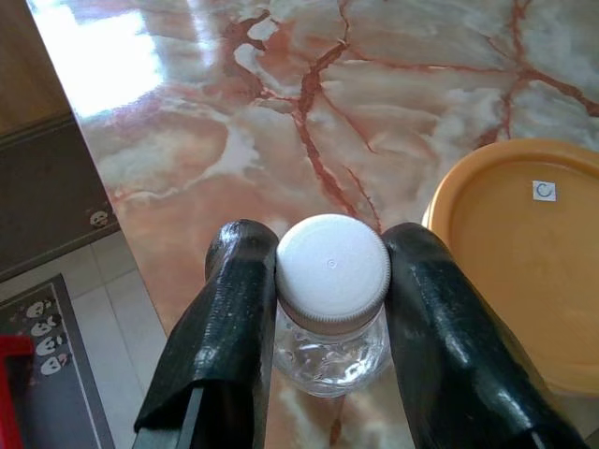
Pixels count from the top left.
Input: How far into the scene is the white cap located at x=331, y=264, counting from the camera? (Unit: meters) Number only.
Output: 0.090
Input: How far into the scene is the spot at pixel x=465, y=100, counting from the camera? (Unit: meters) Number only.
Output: 0.289
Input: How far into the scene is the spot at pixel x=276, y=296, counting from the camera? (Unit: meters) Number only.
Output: 0.088
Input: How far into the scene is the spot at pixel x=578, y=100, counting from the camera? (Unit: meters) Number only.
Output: 0.291
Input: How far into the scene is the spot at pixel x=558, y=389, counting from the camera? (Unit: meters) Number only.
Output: 0.148
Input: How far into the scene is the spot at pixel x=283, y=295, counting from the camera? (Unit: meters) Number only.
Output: 0.088
